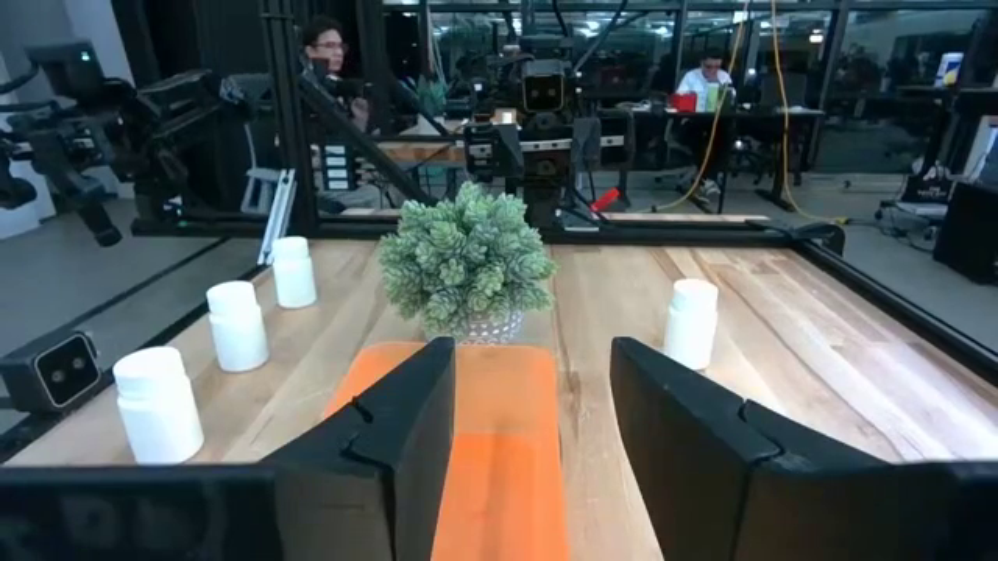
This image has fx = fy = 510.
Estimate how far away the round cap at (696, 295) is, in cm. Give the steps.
Real span ≈ 3.5 cm
Endpoints: (673, 293), (717, 298)
Span in pixels = √((717 − 673)² + (298 − 293)²) = 44 px
Distance = focal length × real span / span in pixels = 510 × 3.5 / 44 = 40.6 cm
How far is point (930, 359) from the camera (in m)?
0.454
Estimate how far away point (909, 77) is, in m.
3.859
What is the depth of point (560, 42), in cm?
56.3
